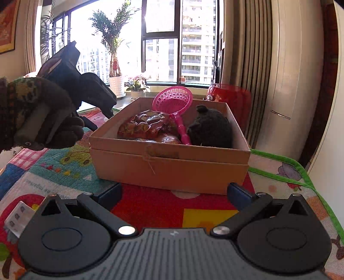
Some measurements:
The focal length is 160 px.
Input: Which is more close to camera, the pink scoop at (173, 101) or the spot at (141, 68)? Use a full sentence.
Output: Of the pink scoop at (173, 101) and the spot at (141, 68), the shallower in depth is the pink scoop at (173, 101).
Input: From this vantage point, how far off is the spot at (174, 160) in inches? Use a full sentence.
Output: Looking through the camera, the spot at (174, 160) is about 7.1 in away.
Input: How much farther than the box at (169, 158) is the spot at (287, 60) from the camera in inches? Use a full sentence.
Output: Along the optical axis, the spot at (287, 60) is offset behind the box at (169, 158) by 17.3 in.
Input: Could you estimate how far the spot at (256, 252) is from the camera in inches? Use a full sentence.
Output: The distance from the camera to the spot at (256, 252) is 1.6 in.
